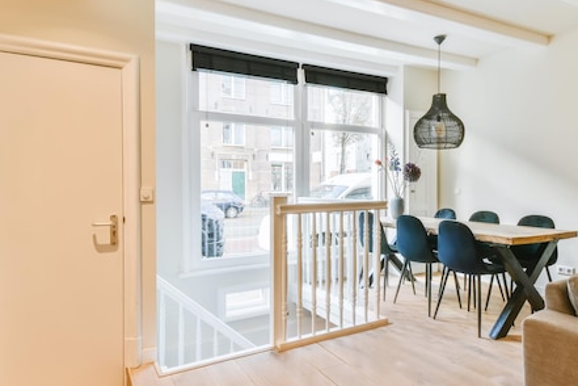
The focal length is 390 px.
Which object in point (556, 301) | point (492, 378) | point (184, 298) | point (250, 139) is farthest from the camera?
point (250, 139)

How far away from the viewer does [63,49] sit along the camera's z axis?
2245mm

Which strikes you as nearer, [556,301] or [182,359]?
[556,301]

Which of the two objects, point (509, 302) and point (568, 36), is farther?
point (568, 36)

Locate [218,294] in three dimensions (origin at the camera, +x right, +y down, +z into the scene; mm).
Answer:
(-741, 1072, 4096)

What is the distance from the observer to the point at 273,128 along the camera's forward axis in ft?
14.6

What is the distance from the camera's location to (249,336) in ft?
14.2

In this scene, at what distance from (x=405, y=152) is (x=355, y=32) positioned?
1.68 meters

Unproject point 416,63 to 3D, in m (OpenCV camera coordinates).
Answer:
(1.57, -1.59, 4.76)

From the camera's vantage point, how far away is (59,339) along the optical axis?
89.0 inches

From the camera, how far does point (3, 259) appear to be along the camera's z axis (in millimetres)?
2148

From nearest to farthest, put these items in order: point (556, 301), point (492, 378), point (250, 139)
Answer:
point (556, 301) → point (492, 378) → point (250, 139)

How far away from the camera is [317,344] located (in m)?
2.69

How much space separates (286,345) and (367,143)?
3.20 metres

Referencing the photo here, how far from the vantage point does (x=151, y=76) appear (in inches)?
98.5

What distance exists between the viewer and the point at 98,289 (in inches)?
92.4

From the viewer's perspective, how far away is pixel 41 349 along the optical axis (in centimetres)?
222

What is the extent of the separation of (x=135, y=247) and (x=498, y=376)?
91.3 inches

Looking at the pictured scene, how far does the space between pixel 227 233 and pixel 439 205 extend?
9.41ft

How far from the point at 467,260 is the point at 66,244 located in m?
2.76

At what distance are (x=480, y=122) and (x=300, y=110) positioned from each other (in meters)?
2.20

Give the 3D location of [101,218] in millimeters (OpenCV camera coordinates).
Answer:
(-1120, 154, 2349)

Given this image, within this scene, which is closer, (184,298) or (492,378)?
(492,378)
